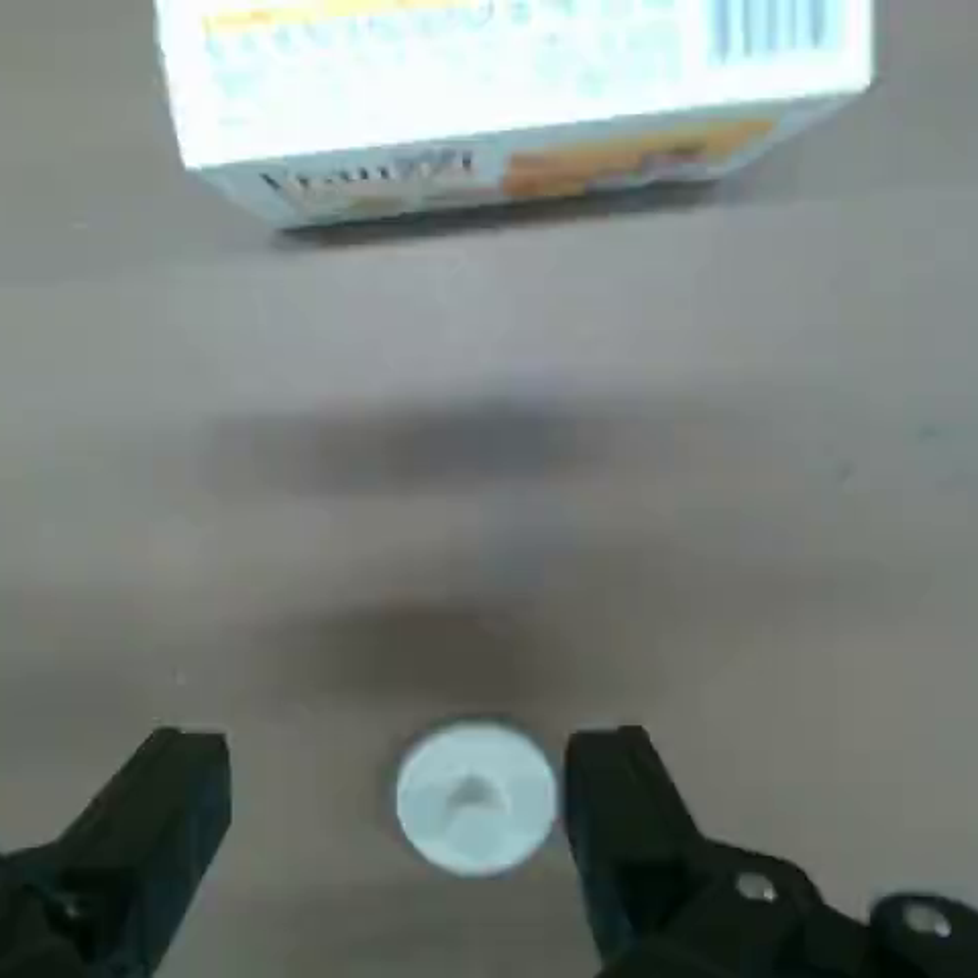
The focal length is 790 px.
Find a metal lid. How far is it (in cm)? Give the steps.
Position in the image: (477, 797)
Opposite edges: (476, 722), (476, 877)
Size in pixels = 877 - 722 = 155 px
True size ≈ 6.0 cm
Depth = focal length * true size / size in pixels = 790 * 6.0 / 155 = 30.6 cm
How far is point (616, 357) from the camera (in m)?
0.276
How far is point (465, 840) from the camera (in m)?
0.296
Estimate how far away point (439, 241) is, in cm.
26.9
